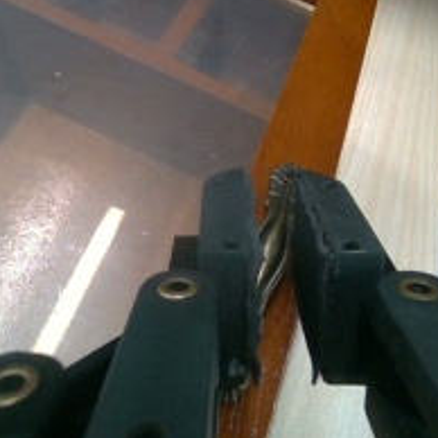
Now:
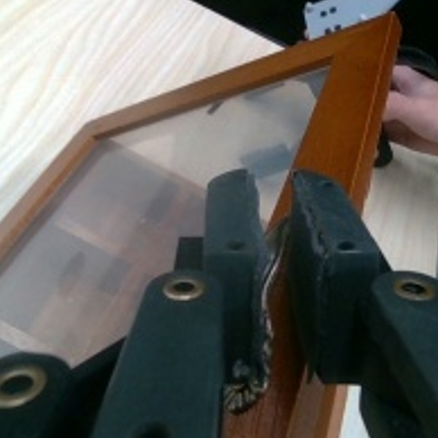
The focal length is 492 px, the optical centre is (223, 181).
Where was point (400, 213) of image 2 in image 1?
[402, 15]
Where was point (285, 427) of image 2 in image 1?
on the gripper
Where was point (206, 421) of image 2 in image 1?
on the gripper
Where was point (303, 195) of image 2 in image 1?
on the gripper
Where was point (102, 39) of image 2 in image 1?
out of view
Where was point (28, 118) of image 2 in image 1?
out of view
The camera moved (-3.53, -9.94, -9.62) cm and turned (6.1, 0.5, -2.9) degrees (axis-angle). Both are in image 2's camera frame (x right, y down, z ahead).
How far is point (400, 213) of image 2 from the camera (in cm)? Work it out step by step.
Same point in image 1: (402, 15)
Lens distortion: small
Corrected for the turn = (402, 15) rotated by (-6.1, -0.5, 2.9) degrees = (399, 81)
Parallax in y = 81 - 213 = -132 px
Pixels from centre = 81 - 181 = -100 px
Depth = (focal length * move down - pixels from centre * move ahead) / parallax = (492 * (-9.94) - (-100) * (-9.62)) / (-132) = (-4890.48 - 962) / (-132) = -5852.48 / (-132) = 44.3 cm
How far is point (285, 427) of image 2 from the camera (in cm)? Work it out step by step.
Same point in image 1: it moves with the camera, so can't triangulate
Depth ≈ 8.5 cm
